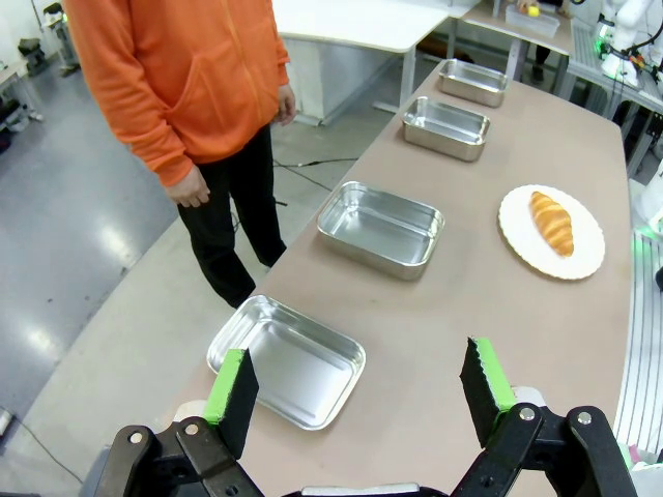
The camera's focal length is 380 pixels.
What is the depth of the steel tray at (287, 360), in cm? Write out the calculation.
Real size ≈ 13.0 cm
Edges: (260, 402), (310, 319)
Size in the image = √((310 − 260)² + (402 − 319)²) = 97 px
Depth = focal length × real size ÷ size in the image = 380 × 13.0 ÷ 97 = 50.9 cm
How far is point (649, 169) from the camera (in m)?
1.96
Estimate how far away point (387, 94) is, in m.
2.54
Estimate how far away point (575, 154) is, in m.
0.75
